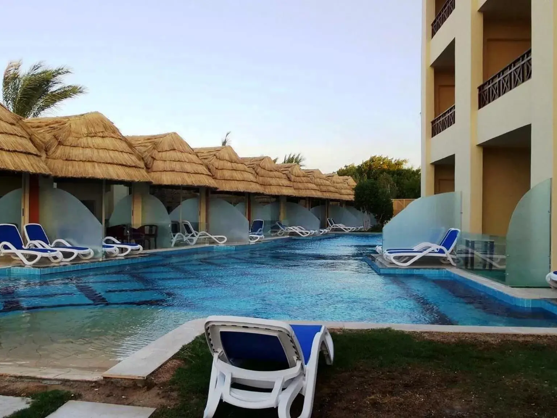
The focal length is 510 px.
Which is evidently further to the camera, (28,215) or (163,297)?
(28,215)

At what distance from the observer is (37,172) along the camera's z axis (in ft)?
35.6

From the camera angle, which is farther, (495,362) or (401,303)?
(401,303)

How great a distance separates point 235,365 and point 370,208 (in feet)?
88.9

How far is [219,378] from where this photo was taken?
121 inches

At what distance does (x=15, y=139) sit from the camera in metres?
10.8

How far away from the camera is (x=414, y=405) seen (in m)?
3.11

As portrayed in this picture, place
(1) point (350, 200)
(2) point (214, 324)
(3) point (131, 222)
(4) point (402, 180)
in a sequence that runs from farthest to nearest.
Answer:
(4) point (402, 180), (1) point (350, 200), (3) point (131, 222), (2) point (214, 324)

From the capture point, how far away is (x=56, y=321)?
6071 millimetres

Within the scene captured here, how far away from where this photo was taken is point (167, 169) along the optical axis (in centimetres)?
1519

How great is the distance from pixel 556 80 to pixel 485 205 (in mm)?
4612

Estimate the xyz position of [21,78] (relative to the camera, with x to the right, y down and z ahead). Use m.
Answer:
(-11.95, -6.05, 23.59)

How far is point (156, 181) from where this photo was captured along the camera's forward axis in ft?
48.1

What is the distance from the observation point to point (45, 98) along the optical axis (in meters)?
24.2

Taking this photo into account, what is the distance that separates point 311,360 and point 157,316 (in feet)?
12.5

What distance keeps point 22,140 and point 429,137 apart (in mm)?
10913

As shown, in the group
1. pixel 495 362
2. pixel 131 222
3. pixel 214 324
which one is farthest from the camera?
pixel 131 222

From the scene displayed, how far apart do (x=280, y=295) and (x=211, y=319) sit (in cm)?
530

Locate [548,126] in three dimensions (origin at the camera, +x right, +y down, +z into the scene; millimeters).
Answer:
(3929, -1194, 7504)

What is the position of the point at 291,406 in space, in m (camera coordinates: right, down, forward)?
(0.08, 1.22, 3.14)

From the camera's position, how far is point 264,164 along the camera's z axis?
23383 millimetres

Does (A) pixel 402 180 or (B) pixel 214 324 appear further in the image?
(A) pixel 402 180

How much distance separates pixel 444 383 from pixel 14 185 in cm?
1355
